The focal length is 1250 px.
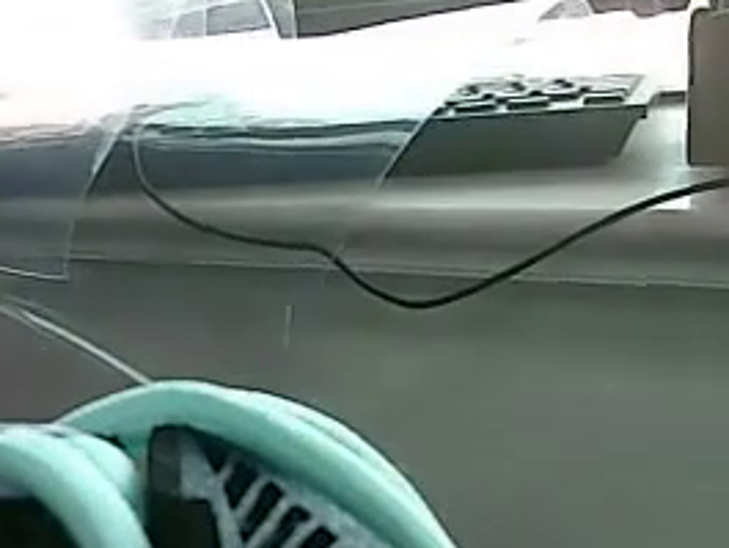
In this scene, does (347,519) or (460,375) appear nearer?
(347,519)

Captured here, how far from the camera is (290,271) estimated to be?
0.450 metres

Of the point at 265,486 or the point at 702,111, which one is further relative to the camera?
the point at 702,111

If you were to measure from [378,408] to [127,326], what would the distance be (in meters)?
0.107

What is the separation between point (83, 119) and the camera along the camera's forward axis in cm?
49.2

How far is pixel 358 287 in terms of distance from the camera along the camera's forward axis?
0.443 metres

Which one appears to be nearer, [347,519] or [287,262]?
[347,519]

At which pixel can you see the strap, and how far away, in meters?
(290, 444), 0.118 meters

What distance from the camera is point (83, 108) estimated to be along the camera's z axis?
1.663 feet

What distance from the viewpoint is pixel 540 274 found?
0.394 meters

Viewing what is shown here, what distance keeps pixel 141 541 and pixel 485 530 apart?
14.57 inches

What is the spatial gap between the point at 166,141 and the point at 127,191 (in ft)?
0.080

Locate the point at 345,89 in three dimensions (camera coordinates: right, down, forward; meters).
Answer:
(-0.007, -0.071, 0.483)

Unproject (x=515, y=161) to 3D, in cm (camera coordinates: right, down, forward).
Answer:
(4.9, -3.7, 42.3)

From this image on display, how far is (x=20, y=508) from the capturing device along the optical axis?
0.113 metres

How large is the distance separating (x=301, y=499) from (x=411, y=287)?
12.38 inches

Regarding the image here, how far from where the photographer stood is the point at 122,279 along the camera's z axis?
48.4cm

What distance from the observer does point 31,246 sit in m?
0.489
